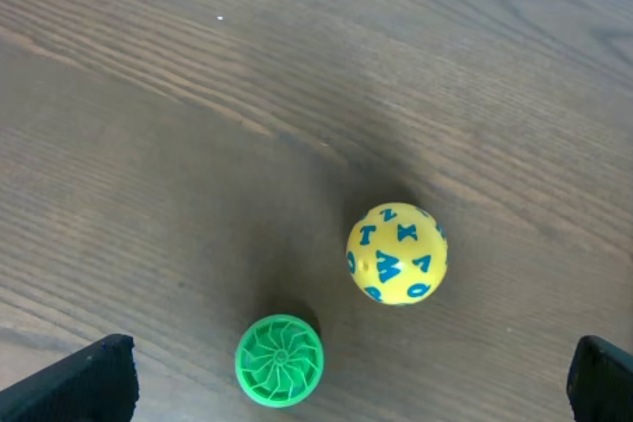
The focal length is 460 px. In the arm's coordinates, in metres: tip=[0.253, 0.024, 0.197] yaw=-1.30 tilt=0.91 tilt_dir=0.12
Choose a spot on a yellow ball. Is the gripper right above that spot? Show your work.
Yellow ball: at (397, 247)
Where the gripper would land: (284, 394)
Gap right in the picture ≈ 0.058 m
Gap up in the picture ≈ 0.077 m
Picture right, in the arm's axes = (cos(yaw), sin(yaw)) = (cos(-1.30), sin(-1.30)) = (0.267, -0.964)
Picture up, in the arm's axes = (-sin(yaw), cos(yaw)) = (0.964, 0.267)
Move = gap right · picture right + gap up · picture up = 0.058 · (0.267, -0.964) + 0.077 · (0.964, 0.267) = (0.090, -0.035) m
Target = tip + move = (0.253, 0.024) + (0.090, -0.035) = (0.343, -0.011) m
Distance to move = √(0.090² + (-0.035)²) = 0.097 m
Lined up (within 0.02 m)? 0.097 ≥ 0.02, so no
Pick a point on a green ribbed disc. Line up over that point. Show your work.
Green ribbed disc: at (279, 359)
Where the gripper would land: (284, 394)
Gap right in the picture ≈ -0.004 m
Gap up in the picture ≈ 0.018 m
Picture right, in the arm's axes = (cos(yaw), sin(yaw)) = (cos(-1.30), sin(-1.30)) = (0.267, -0.964)
Picture up, in the arm's axes = (-sin(yaw), cos(yaw)) = (0.964, 0.267)
Move = gap right · picture right + gap up · picture up = -0.004 · (0.267, -0.964) + 0.018 · (0.964, 0.267) = (0.016, 0.009) m
Target = tip + move = (0.253, 0.024) + (0.016, 0.009) = (0.269, 0.033) m
Distance to move = √(0.016² + 0.009²) = 0.018 m
Already lined up (within 0.02 m)? 0.018 < 0.02, so yes
